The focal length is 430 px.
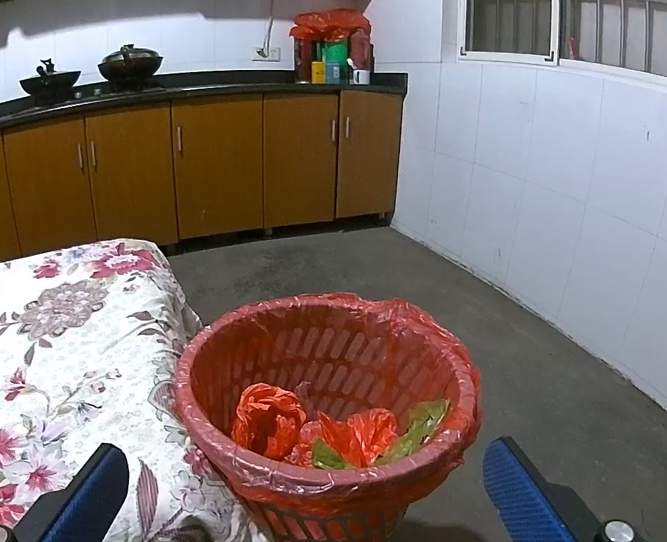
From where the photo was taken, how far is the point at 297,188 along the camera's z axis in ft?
6.841

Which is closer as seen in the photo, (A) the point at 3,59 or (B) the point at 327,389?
(B) the point at 327,389

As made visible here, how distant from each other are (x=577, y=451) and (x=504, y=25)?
1821mm

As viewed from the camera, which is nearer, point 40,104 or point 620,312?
point 620,312

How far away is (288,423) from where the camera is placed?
43.7 cm

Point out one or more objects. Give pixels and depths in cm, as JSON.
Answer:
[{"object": "red slatted waste basket", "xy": [329, 419], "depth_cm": 41.7}]

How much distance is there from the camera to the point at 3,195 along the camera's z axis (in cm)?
142.3

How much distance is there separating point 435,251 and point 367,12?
1.507 metres

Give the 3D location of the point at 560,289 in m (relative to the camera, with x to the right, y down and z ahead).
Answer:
(0.857, 0.048, 1.454)

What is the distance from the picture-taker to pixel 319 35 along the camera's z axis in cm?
216.5

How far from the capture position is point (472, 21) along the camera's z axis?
5.745 feet

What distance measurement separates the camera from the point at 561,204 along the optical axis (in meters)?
1.401

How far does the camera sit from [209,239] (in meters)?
2.045

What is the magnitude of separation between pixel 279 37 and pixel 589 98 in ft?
5.766

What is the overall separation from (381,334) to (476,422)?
0.175 metres

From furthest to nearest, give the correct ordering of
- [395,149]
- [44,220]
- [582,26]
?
[395,149]
[44,220]
[582,26]

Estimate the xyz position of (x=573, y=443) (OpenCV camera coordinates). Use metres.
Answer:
(0.651, 0.435, 0.943)

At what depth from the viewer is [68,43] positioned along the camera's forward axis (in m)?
1.726
